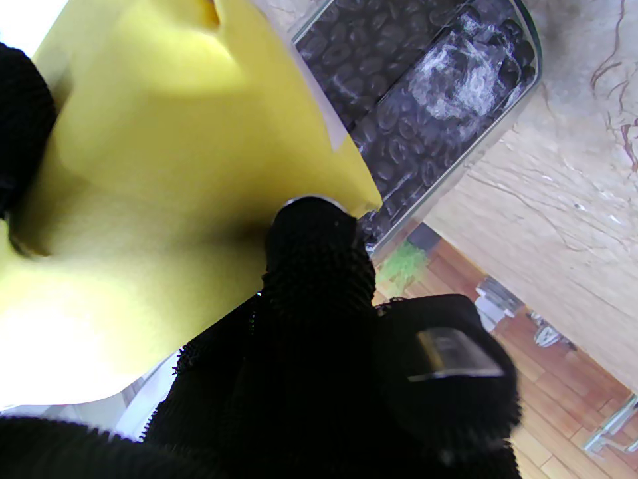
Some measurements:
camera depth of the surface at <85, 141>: 7.0 centimeters
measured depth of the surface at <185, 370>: 10.5 centimeters
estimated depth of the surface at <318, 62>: 15.1 centimeters
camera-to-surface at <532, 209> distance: 28.6 centimeters
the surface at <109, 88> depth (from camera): 6.7 centimeters
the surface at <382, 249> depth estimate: 16.6 centimeters
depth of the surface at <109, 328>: 10.2 centimeters
